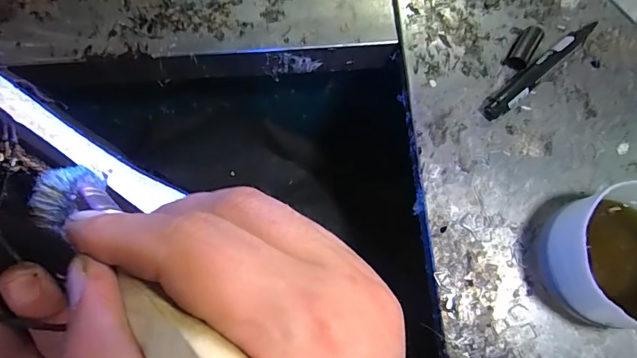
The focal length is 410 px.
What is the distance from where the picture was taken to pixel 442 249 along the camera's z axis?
1.029 feet

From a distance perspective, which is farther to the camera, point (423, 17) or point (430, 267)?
point (423, 17)

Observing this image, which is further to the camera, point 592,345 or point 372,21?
point 372,21

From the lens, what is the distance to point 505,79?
0.350m

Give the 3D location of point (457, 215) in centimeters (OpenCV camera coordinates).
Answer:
(10.7, 2.8, 32.0)

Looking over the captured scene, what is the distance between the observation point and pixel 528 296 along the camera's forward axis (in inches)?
11.98

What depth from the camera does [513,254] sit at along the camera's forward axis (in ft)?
1.020

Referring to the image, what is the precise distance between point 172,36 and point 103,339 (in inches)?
12.90

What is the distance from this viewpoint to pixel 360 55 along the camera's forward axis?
0.382m

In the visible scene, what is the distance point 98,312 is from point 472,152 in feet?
0.962

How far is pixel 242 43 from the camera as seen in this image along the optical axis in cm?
37.0

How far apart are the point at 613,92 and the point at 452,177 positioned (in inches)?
6.17

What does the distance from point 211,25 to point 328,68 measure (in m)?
0.114

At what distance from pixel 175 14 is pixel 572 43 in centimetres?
34.4

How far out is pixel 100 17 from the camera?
38.0 cm

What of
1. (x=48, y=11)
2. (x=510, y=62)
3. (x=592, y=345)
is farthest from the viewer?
(x=48, y=11)

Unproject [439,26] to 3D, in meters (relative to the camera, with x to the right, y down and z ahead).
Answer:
(0.107, -0.134, 0.365)

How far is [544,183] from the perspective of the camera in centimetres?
32.6

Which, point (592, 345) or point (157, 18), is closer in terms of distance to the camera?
point (592, 345)

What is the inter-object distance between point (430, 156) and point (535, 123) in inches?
3.61

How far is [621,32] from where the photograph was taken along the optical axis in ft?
1.201

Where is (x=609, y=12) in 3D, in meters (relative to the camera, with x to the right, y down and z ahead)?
(0.259, -0.148, 0.370)

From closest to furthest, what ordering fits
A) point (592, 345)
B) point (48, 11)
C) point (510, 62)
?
point (592, 345), point (510, 62), point (48, 11)
